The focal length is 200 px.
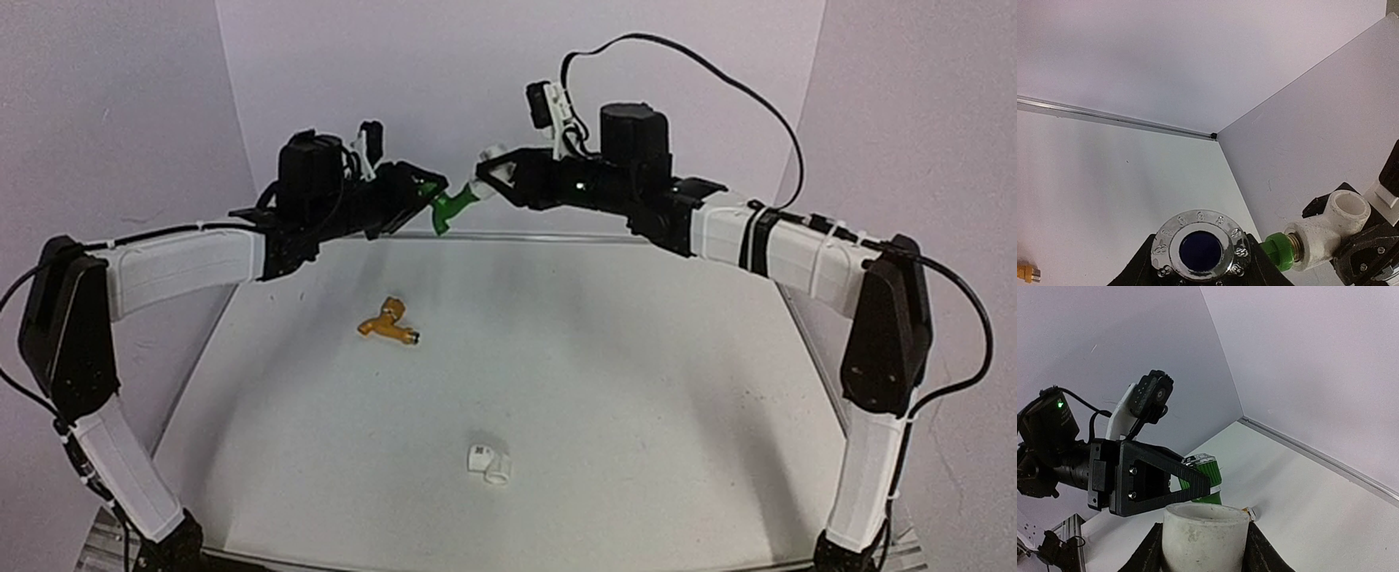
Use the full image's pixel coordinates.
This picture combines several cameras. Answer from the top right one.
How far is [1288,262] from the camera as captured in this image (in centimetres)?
10.3

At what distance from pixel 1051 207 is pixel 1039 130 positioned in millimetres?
152

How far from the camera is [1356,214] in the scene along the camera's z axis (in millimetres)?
106

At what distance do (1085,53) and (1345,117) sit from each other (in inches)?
30.87

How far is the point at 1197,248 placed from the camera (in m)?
0.065

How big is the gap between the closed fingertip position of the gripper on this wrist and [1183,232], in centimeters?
3.1

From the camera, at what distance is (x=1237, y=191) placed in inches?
29.75

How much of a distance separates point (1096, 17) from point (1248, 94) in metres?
0.552

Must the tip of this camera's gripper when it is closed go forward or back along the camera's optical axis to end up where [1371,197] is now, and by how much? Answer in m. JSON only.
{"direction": "forward", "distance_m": 0.054}

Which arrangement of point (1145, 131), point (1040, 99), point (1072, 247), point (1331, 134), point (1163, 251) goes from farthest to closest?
point (1331, 134), point (1145, 131), point (1040, 99), point (1072, 247), point (1163, 251)

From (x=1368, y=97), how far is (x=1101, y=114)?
85.2 cm

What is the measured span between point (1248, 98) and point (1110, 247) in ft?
2.089

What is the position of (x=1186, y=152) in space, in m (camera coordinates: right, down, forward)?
(-0.052, 0.043, 0.648)

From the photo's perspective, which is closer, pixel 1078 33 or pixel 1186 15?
pixel 1078 33

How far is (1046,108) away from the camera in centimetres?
34.4

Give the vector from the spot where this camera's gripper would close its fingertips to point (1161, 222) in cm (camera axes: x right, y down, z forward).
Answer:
(-9.4, 13.6, 33.0)

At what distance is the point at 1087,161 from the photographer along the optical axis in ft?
1.196

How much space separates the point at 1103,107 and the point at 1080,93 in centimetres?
8.4

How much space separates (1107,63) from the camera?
36.4 cm

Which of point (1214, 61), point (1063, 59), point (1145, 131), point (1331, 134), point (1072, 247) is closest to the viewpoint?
point (1072, 247)

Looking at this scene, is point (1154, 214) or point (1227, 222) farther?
point (1154, 214)

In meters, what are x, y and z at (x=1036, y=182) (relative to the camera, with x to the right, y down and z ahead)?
(-0.281, 0.074, 0.258)

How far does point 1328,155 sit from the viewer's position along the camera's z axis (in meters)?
0.625

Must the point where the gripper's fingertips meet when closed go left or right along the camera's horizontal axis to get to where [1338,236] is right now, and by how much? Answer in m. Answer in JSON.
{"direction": "right", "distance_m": 0.089}

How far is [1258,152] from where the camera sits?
2.568ft

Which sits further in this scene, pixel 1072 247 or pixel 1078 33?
pixel 1078 33

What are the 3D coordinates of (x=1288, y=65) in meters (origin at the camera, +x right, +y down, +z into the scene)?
(0.289, -0.251, 0.616)
